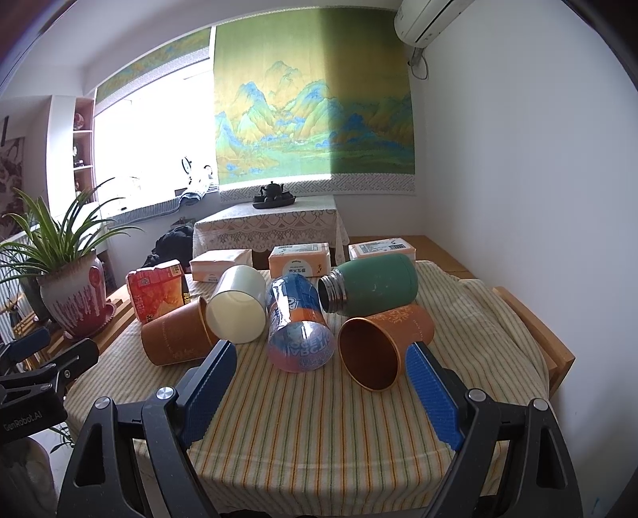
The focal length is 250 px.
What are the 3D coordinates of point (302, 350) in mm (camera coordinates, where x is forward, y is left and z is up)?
(232, 17, -73)

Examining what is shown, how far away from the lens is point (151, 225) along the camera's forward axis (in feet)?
5.872

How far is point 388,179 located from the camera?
1.645m

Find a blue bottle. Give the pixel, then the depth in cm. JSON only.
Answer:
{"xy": [299, 327], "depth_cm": 22.4}

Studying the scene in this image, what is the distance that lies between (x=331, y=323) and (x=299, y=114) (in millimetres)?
1666

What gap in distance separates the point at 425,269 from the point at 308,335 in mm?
312

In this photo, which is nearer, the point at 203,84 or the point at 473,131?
the point at 473,131

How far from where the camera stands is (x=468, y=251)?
46.47 inches

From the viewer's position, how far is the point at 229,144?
1552mm

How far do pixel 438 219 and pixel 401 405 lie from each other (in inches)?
63.45

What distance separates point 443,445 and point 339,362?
141mm

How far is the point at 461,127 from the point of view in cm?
100.3

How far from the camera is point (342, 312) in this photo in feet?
0.995

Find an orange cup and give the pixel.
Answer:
(383, 343)

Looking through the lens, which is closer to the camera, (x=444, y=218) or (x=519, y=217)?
(x=519, y=217)

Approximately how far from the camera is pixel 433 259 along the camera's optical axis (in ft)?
4.391

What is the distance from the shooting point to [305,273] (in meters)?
0.451

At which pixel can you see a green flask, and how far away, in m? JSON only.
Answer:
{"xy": [371, 283], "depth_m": 0.297}

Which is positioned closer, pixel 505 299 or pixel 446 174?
pixel 505 299

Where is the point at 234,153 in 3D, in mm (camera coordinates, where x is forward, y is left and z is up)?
(1585, 634, 906)
